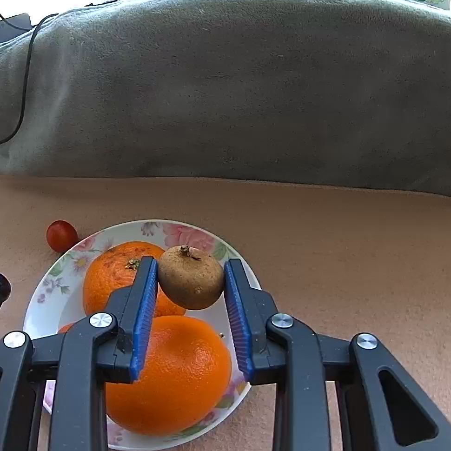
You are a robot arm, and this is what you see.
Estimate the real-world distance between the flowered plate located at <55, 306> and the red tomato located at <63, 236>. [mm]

~73 mm.

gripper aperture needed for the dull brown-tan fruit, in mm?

~29 mm.

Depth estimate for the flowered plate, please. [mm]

~201 mm.

